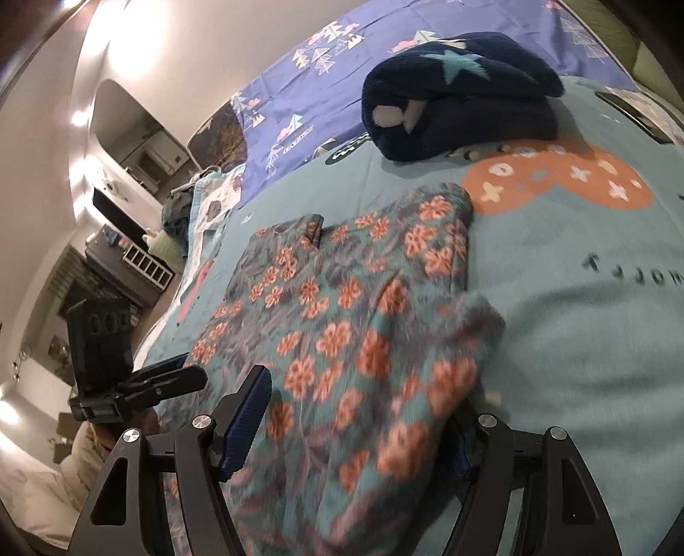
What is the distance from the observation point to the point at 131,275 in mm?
3070

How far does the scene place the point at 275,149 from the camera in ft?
2.883

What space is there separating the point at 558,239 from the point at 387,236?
0.333ft

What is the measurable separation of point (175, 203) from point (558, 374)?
4.857 ft

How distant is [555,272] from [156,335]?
1.122 meters

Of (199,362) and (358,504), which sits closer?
(358,504)

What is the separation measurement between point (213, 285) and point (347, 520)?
0.352m

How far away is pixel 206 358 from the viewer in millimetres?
188

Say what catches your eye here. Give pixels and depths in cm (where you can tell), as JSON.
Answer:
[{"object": "purple sheet", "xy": [342, 81], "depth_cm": 67.1}, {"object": "teal blanket", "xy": [577, 342]}, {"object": "floral garment", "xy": [342, 321], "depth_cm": 12.9}]

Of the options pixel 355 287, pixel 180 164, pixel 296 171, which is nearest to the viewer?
pixel 355 287

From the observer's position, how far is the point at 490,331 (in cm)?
8.4

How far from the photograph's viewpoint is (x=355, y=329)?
0.118 m

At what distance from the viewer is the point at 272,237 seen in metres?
0.241

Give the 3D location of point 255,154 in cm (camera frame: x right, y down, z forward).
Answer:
(-39.4, -65.3, 100.6)

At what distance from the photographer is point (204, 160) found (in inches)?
47.77

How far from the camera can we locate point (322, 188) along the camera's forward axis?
30.7cm

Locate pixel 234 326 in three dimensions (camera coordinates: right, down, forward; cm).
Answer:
(-8.9, 2.1, 20.0)

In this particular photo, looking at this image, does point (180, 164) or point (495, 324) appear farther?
point (180, 164)
